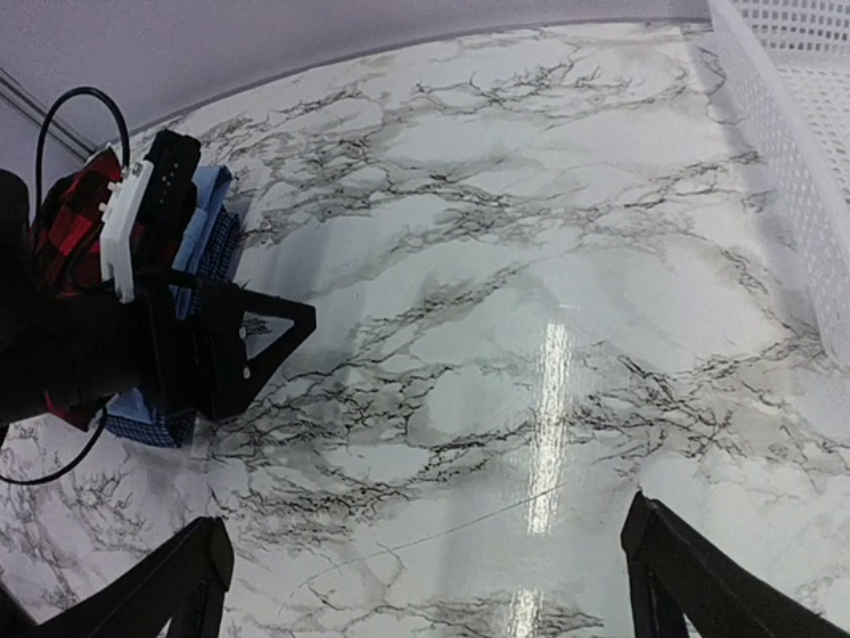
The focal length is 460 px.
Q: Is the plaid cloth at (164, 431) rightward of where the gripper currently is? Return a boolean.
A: False
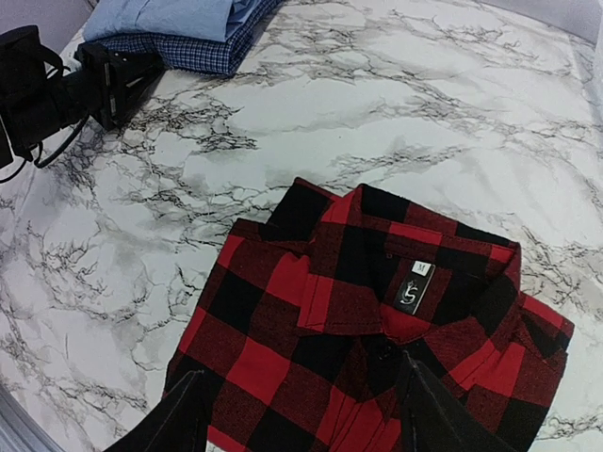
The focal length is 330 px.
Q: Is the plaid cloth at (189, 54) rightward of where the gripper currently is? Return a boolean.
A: False
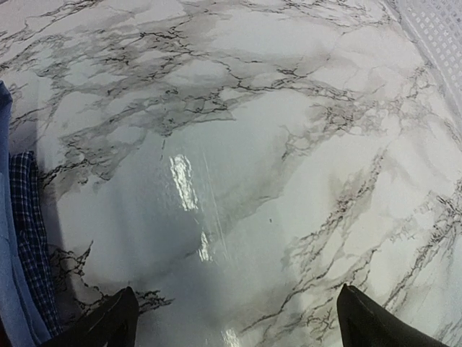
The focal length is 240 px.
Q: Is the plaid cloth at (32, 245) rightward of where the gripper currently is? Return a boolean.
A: False
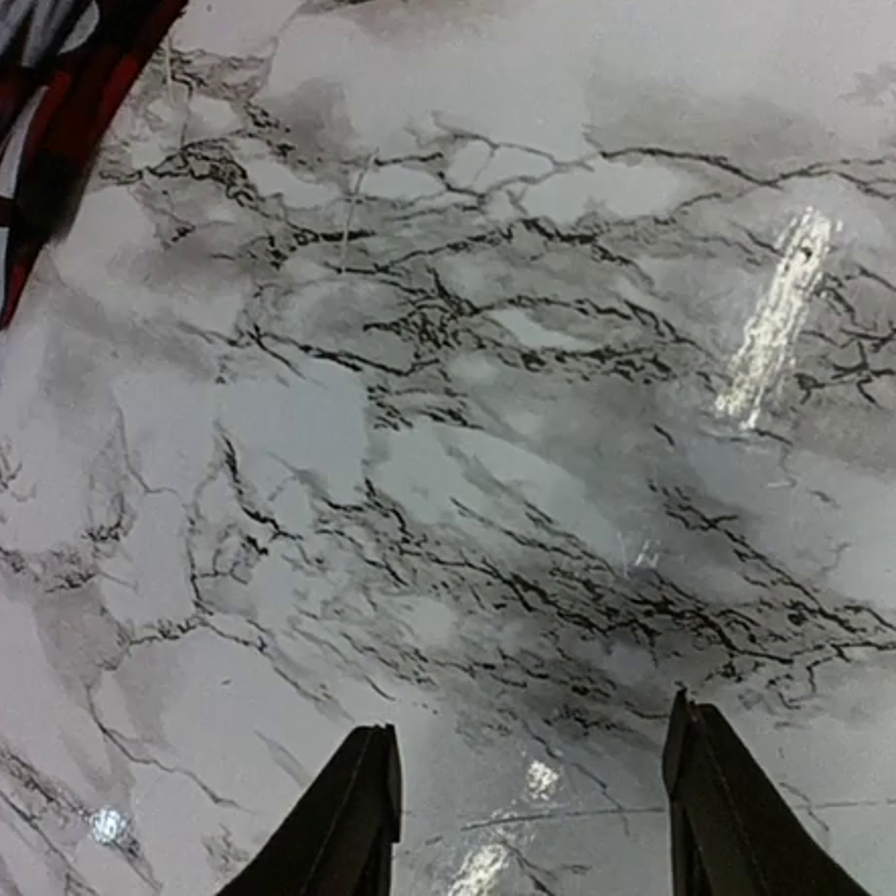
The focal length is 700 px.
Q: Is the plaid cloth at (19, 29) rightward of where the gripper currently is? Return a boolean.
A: False
